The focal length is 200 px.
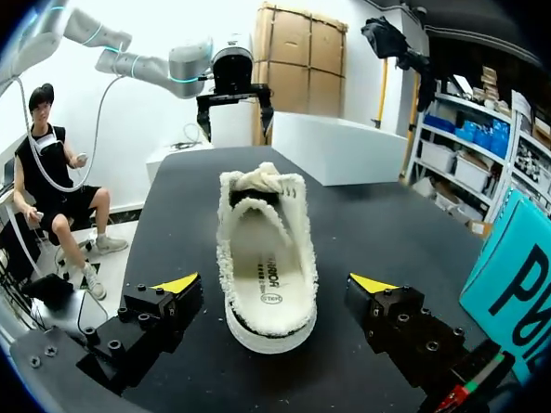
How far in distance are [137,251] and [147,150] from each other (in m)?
1.43

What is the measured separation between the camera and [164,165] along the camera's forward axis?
0.51 m

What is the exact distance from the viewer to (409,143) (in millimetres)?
1782

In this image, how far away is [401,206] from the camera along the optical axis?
15.06 inches

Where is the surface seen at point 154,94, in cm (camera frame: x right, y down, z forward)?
(-89.8, -84.1, 107.9)

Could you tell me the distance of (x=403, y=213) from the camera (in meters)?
0.35

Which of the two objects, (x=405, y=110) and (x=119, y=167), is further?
(x=405, y=110)

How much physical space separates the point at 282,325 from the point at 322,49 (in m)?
1.84

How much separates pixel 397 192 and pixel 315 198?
0.849ft

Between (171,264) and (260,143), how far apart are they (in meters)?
1.31

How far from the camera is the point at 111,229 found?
1312mm

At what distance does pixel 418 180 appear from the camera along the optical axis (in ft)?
6.75

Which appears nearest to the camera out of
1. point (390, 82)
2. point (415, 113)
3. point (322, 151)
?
point (322, 151)

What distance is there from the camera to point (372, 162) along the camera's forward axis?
1.474ft

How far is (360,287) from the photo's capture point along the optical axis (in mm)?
87

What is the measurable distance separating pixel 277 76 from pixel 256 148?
3.045 ft

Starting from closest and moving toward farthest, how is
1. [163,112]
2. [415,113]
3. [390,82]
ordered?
[163,112], [415,113], [390,82]

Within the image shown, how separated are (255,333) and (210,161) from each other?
0.52 meters

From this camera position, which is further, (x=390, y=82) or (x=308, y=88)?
(x=390, y=82)

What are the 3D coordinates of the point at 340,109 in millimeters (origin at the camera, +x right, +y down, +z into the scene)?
(587, -883, 1549)

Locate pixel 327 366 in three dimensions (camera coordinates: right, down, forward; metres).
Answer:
(0.042, 0.129, 0.116)

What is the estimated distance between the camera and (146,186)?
1.38 metres

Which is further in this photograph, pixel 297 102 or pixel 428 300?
pixel 297 102
